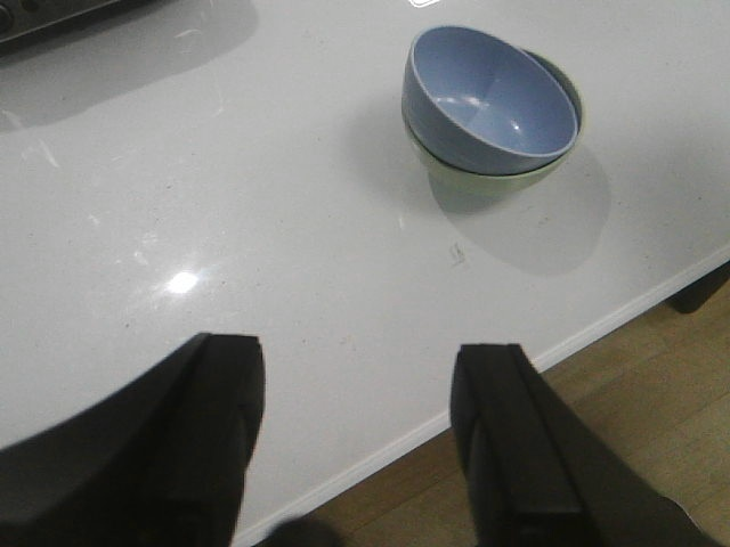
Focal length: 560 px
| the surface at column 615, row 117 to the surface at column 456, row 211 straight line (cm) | 16.7 |
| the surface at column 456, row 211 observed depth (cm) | 43.6 |
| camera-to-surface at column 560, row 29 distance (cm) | 53.1 |
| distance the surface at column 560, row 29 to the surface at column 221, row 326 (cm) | 41.0 |
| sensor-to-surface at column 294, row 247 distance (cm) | 42.5 |
